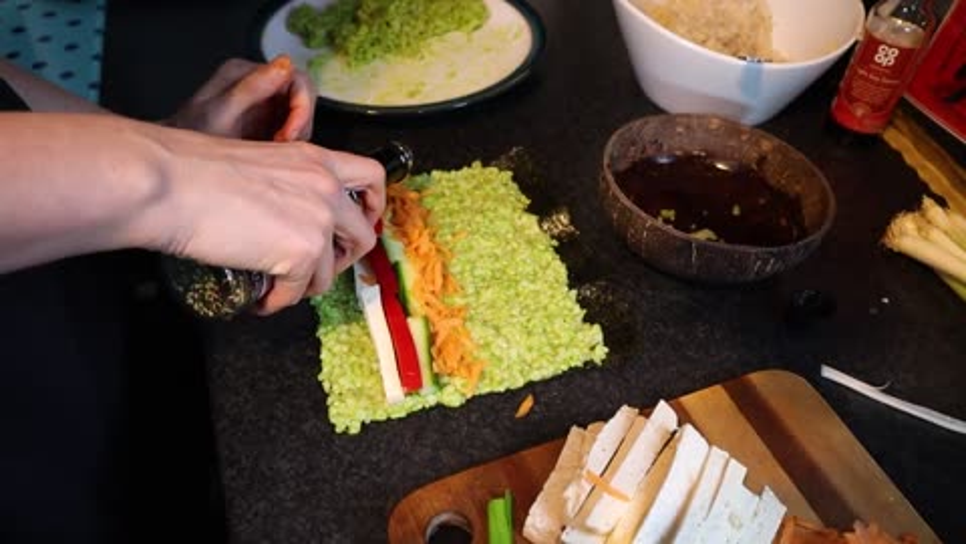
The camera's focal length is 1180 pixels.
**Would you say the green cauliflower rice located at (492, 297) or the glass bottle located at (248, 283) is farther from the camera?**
green cauliflower rice

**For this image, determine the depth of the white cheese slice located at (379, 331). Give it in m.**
0.771

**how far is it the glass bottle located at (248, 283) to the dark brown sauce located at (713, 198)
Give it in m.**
0.348

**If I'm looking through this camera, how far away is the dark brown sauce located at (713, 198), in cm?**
85.3

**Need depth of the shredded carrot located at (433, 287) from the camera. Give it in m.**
0.805

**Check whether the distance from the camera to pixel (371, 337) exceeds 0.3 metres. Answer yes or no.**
Yes

